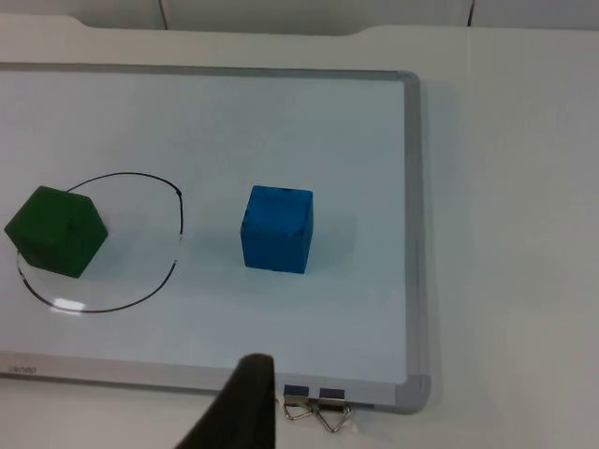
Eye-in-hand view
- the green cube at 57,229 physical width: 6.6 cm
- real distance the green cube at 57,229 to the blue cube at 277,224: 16.9 cm
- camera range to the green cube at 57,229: 44.1 cm
